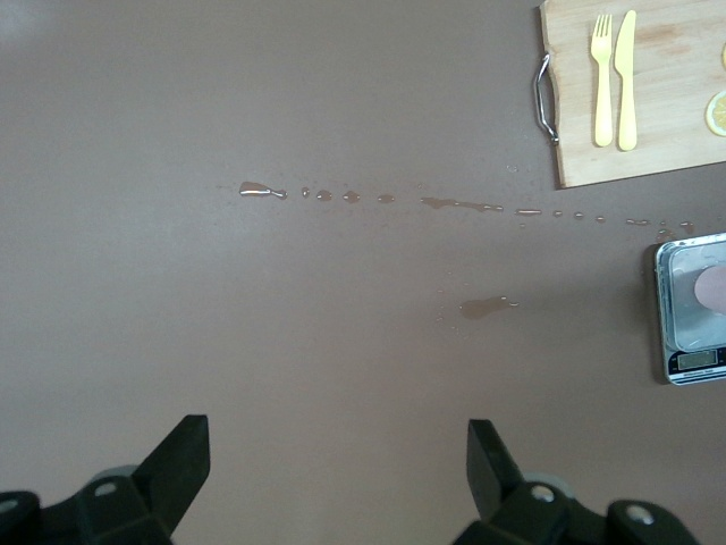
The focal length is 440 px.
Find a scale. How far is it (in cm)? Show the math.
Pixel: (692, 328)
Edge pixels: (690, 239), (690, 383)
Apparent size = 383 − 239 = 144 px
True size ≈ 20.3 cm
Depth = focal length × true size / apparent size = 440 × 20.3 / 144 = 62.0 cm
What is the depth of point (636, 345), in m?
0.62
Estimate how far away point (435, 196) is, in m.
0.59
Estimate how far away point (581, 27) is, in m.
0.56
